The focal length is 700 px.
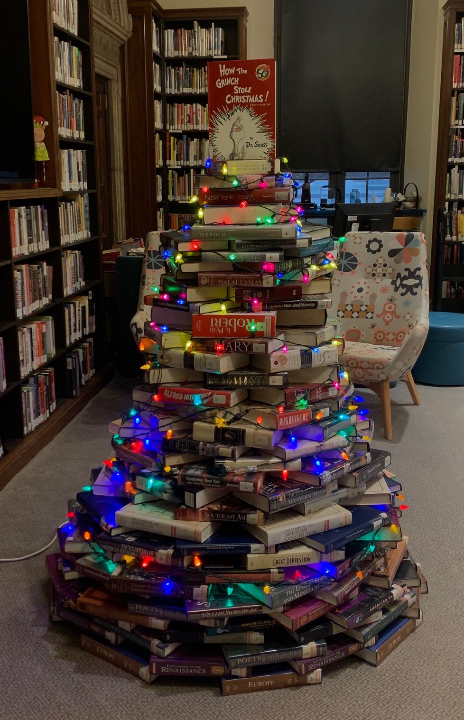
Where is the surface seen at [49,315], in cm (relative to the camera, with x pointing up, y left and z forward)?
(24, 98, 374)

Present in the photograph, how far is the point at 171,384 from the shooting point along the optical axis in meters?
2.03

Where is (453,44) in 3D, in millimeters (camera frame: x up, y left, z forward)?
(2828, -1982, 6250)

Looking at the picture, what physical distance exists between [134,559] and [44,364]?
1.86 meters

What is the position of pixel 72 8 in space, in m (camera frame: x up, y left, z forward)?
(2.00, 0.90, 3.96)

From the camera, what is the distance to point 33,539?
2.50 meters

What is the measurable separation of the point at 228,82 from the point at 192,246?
0.50m

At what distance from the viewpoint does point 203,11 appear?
6.36 m

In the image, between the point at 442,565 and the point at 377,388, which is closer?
the point at 442,565

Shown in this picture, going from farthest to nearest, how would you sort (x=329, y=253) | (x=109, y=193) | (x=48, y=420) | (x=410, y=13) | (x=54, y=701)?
(x=410, y=13)
(x=109, y=193)
(x=48, y=420)
(x=329, y=253)
(x=54, y=701)

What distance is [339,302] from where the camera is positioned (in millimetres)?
4035

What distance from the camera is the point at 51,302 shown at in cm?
368

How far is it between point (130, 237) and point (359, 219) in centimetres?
225

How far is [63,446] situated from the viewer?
3436 millimetres

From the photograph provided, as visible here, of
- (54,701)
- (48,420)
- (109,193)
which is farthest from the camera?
(109,193)

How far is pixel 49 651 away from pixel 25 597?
0.93 feet

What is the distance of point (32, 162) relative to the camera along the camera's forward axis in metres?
3.35

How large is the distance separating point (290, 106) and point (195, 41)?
125 cm

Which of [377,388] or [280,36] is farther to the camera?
[280,36]

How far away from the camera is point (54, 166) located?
12.0 feet

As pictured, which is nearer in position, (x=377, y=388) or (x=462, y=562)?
(x=462, y=562)

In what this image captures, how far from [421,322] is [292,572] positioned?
2080 millimetres

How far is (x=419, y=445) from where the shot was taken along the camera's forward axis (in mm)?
3467
